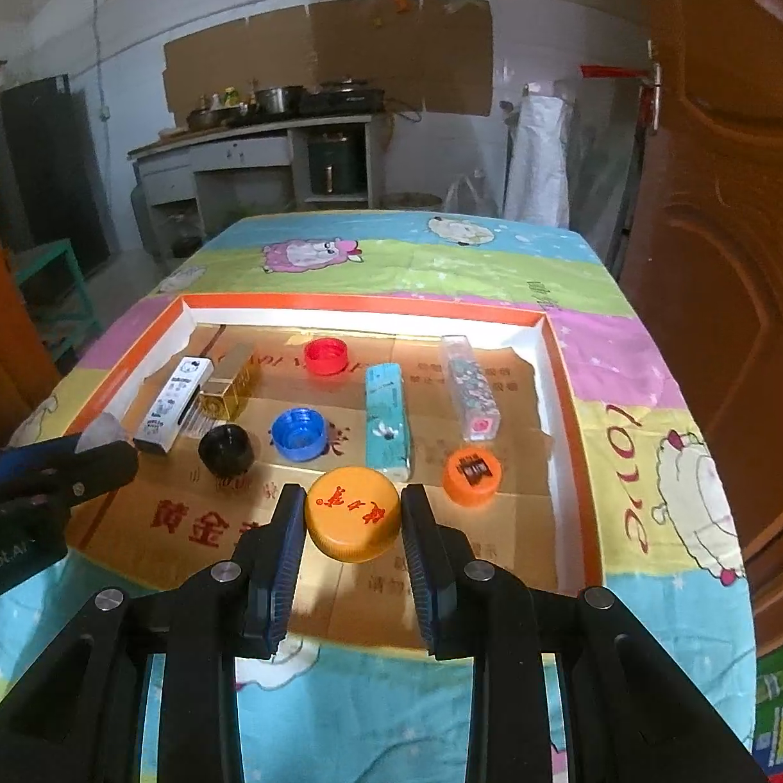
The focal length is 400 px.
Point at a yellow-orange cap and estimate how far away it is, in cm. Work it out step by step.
Pixel: (353, 513)
Endpoints: (353, 465), (353, 564)
Apparent size = 564 - 465 = 99 px
Real size ~ 3.0 cm
Distance = focal length * real size / apparent size = 400 * 3.0 / 99 = 12.1 cm
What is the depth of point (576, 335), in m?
0.30
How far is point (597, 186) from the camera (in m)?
1.14
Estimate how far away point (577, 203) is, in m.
1.25
